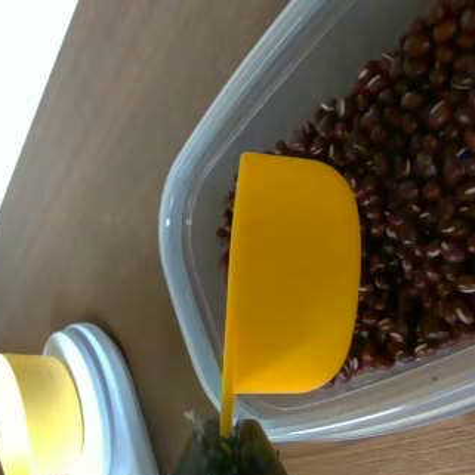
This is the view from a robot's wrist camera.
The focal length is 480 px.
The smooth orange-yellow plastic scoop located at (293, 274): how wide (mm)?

28 millimetres

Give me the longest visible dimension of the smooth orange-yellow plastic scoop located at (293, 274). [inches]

2.1 inches

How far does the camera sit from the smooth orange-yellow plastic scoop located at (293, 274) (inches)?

3.9 inches

